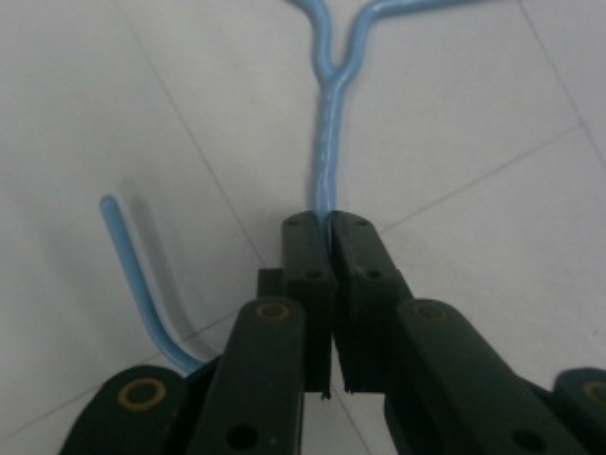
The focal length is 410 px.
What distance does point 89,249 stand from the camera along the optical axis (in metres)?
0.109

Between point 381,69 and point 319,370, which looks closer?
point 319,370

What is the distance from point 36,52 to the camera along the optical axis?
105 mm

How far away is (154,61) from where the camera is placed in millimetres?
107

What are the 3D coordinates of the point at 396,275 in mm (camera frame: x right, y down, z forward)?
(16, 9, 73)

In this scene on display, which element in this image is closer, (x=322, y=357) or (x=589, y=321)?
(x=322, y=357)

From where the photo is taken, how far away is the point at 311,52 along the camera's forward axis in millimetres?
108

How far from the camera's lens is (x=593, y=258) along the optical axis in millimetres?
114

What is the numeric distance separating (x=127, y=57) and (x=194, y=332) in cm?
7.6

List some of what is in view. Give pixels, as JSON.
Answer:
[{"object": "blue hanger", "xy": [330, 143]}]

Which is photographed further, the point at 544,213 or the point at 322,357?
the point at 544,213

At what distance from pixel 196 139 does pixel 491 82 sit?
0.261 ft

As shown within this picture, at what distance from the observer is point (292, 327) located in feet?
0.211

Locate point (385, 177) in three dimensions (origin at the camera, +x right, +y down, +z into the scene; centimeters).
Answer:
(2.2, -1.3, 11.1)

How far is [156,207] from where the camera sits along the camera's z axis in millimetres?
109

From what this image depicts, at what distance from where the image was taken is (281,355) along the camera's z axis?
58 millimetres

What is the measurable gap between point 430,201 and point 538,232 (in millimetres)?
30

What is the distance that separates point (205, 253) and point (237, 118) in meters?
0.037
